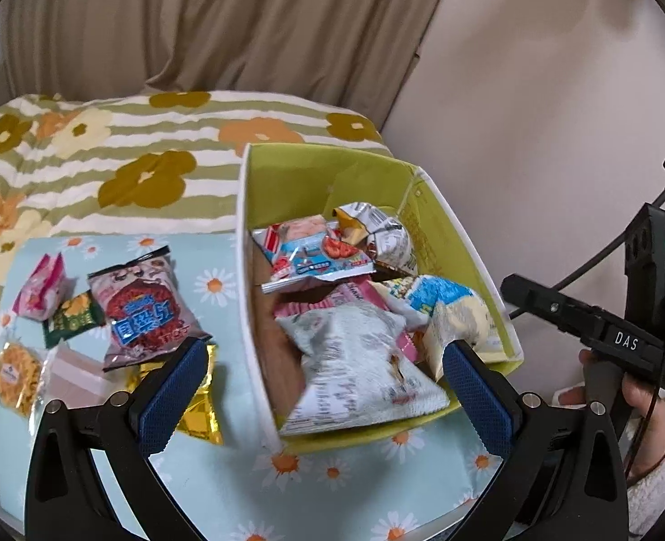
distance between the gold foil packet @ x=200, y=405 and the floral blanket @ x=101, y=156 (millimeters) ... 872
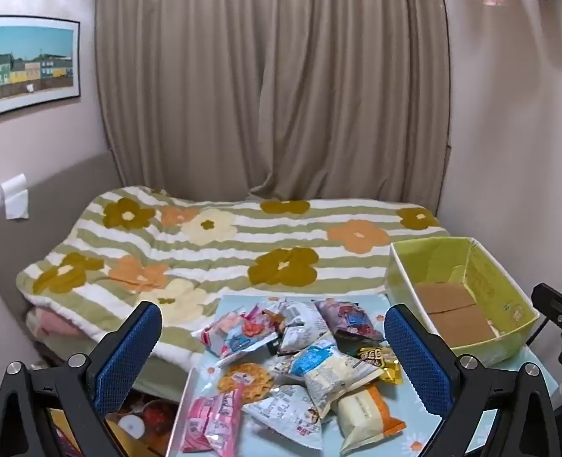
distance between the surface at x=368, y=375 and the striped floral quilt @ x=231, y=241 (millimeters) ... 963
